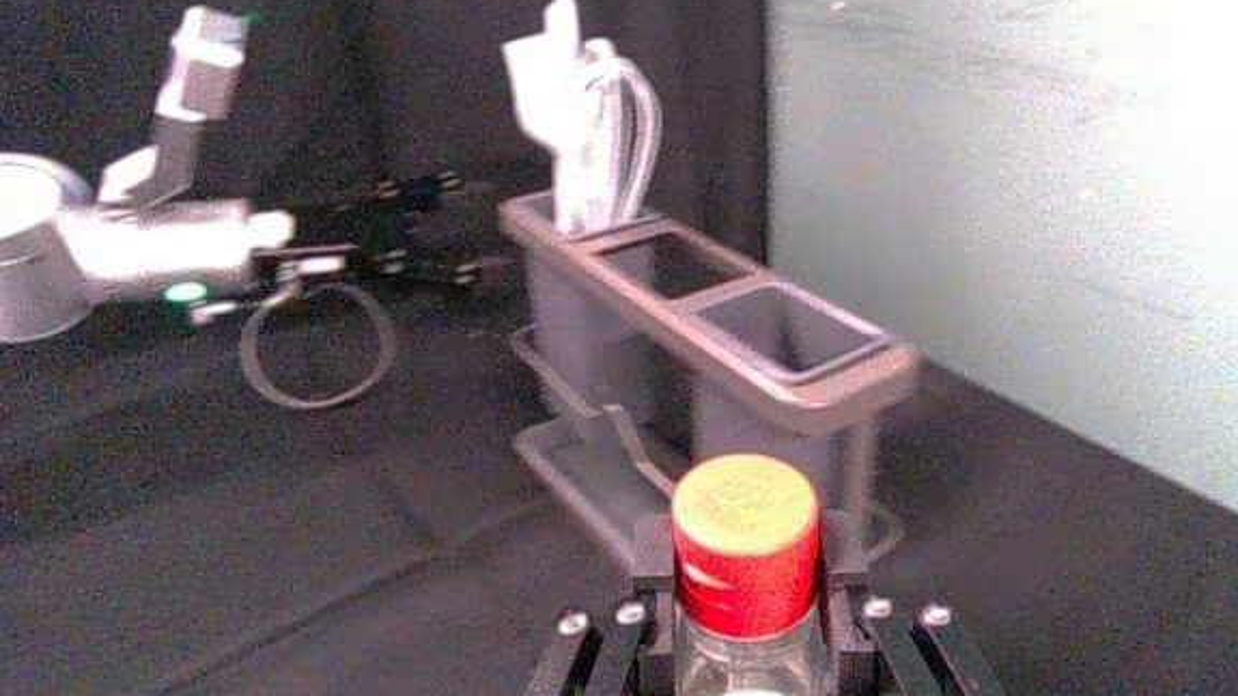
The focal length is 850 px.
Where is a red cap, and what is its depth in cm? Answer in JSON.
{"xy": [743, 511], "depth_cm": 14.3}
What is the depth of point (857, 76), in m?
0.966
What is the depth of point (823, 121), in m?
1.027
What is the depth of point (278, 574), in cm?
42.7
